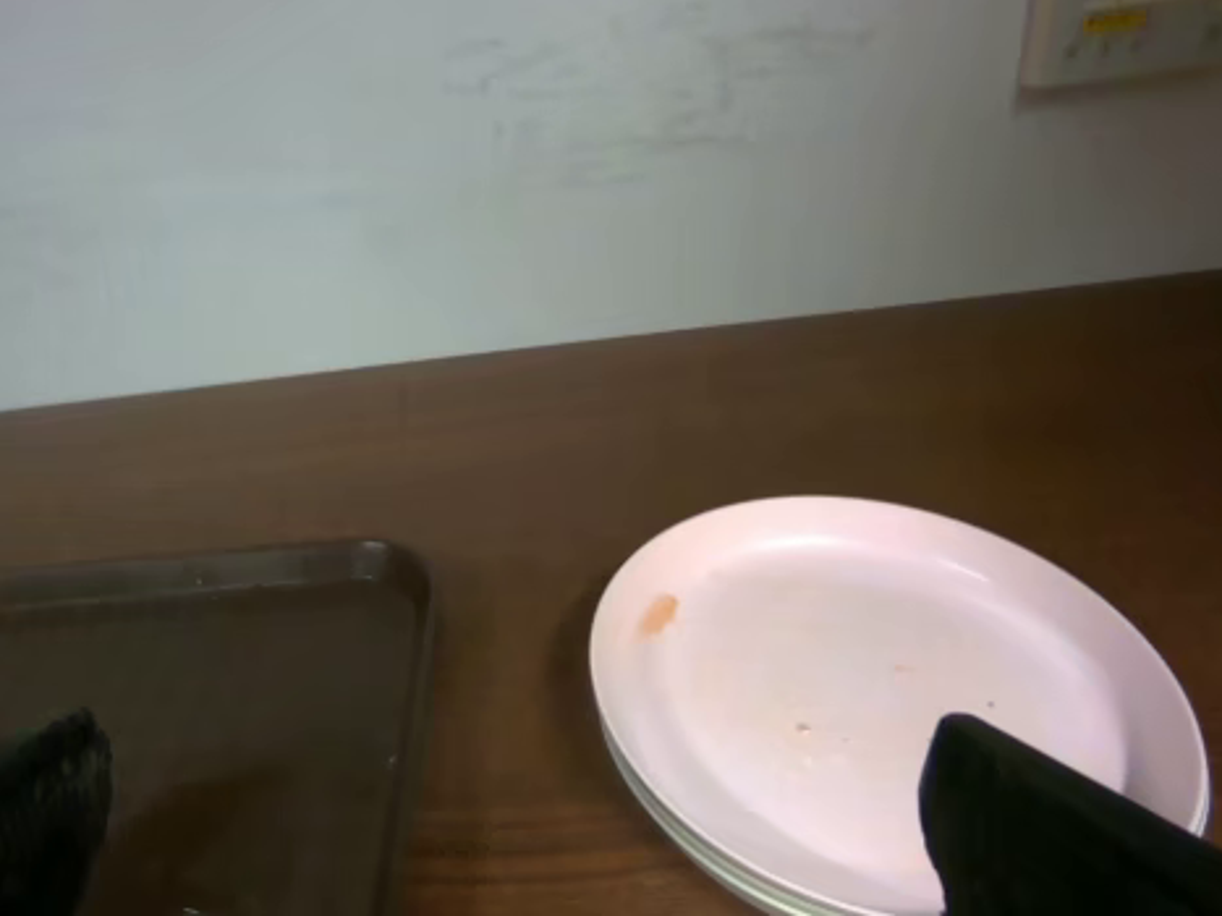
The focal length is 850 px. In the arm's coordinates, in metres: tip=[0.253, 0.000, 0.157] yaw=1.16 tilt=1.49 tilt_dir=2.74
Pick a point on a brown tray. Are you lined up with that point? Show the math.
Brown tray: at (242, 658)
Going straight down, the gripper lands: below the picture
Offset right in the picture ≈ -0.139 m
Offset up in the picture ≈ 0.207 m
Picture right, in the arm's axes = (cos(yaw), sin(yaw)) = (cos(1.16), sin(1.16)) = (0.399, 0.917)
Picture up, in the arm's axes = (-sin(yaw), cos(yaw)) = (-0.917, 0.399)
Move = offset right × picture right + offset up × picture up = -0.139 × (0.399, 0.917) + 0.207 × (-0.917, 0.399) = (-0.245, -0.045) m
New position = tip + move = (0.253, 0.000) + (-0.245, -0.045) = (0.008, -0.045) m
Distance to move = √((-0.245)² + (-0.045)²) = 0.249 m
Lined up (within 0.02 m)? 0.249 ≥ 0.02, so no
